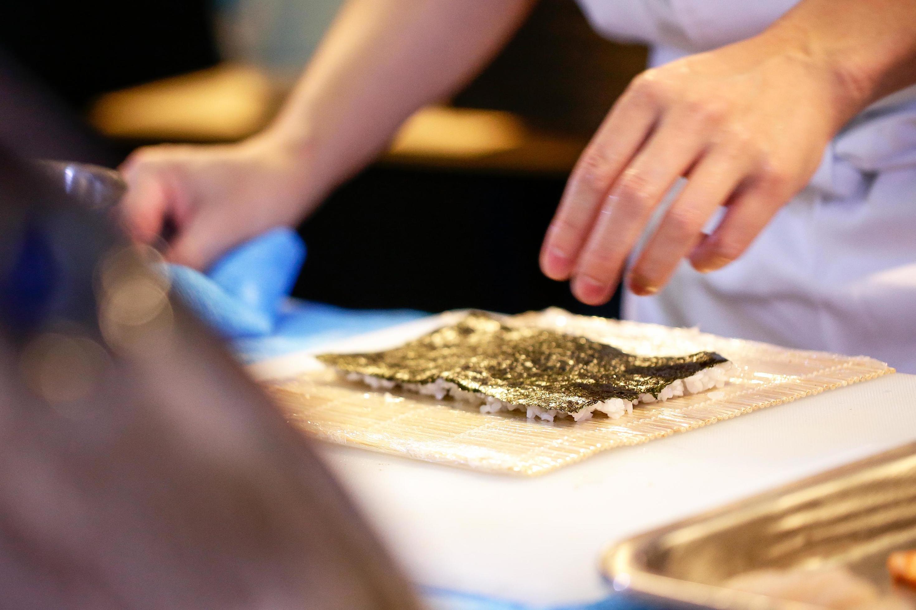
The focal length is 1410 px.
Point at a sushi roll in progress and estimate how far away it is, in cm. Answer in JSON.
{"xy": [530, 371], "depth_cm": 71.2}
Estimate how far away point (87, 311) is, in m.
0.343
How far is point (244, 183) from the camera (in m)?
0.974
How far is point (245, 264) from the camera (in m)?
0.890
